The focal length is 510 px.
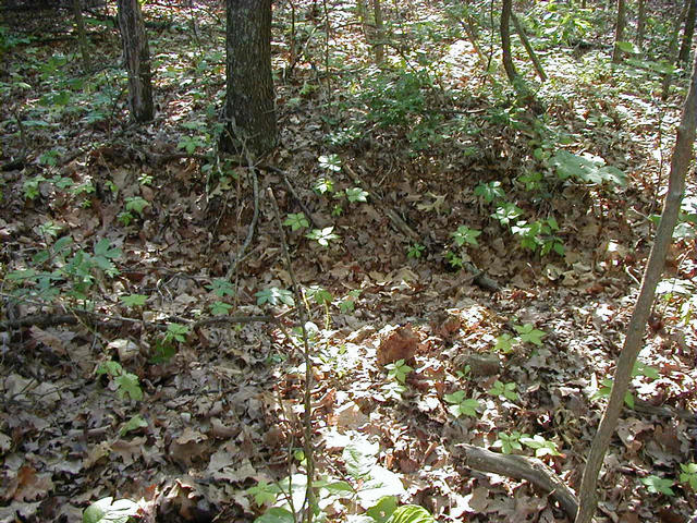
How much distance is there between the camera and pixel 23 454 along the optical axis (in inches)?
114

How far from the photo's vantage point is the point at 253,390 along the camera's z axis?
11.6 feet

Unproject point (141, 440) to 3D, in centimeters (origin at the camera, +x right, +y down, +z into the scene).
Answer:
(-125, 108, 307)

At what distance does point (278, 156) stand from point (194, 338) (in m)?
2.69

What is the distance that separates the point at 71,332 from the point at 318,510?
249cm

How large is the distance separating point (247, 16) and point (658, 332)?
4.71m

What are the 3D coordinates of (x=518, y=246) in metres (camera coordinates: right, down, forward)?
(1.77, -0.15, 5.30)

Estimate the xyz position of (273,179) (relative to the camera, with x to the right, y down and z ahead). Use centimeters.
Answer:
(-83, -92, 569)

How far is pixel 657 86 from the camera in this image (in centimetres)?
646

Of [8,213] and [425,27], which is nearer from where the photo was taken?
[8,213]

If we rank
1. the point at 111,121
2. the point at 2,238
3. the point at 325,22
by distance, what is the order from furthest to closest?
the point at 325,22, the point at 111,121, the point at 2,238

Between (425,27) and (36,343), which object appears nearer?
(36,343)

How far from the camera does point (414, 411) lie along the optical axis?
134 inches

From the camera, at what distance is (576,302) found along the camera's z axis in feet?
14.6

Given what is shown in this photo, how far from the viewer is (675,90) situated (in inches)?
281

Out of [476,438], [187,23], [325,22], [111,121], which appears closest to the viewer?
[476,438]

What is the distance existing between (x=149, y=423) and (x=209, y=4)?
9307 millimetres

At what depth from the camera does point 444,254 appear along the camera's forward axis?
526 cm

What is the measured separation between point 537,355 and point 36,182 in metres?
5.10

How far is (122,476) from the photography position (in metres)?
2.89

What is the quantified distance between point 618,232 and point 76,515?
519 centimetres

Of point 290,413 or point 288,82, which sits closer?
point 290,413

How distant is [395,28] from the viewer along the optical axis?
8453 mm
